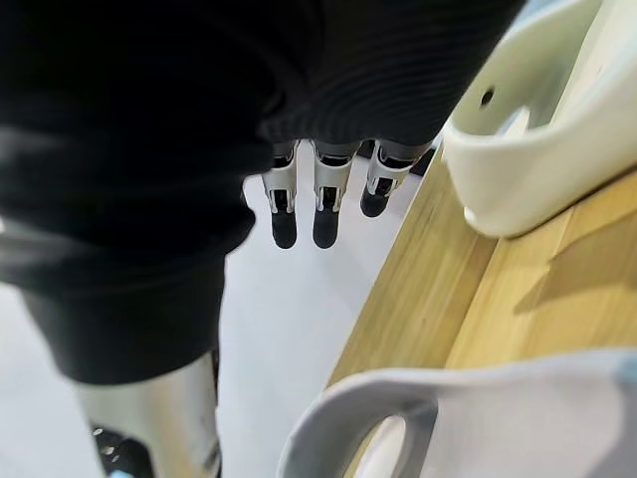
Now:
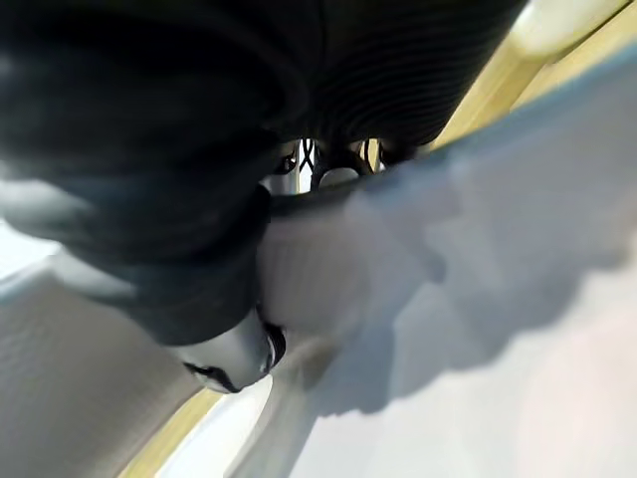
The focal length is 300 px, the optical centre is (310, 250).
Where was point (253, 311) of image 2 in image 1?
on the gripper
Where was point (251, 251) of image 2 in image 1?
on the gripper
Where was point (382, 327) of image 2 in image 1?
out of view
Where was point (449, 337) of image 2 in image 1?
out of view
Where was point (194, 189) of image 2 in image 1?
on the gripper
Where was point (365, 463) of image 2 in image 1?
out of view
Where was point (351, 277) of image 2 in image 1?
out of view
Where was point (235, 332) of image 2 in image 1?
on the gripper
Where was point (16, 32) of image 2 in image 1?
on the gripper
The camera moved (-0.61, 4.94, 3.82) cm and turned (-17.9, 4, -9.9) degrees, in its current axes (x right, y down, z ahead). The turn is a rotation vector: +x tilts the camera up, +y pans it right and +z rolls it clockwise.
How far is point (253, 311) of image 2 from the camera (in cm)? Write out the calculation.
Same point in image 1: it moves with the camera, so can't triangulate
Depth ≈ 7.7 cm
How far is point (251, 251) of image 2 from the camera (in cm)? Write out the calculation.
Same point in image 1: it moves with the camera, so can't triangulate
Depth ≈ 6.5 cm
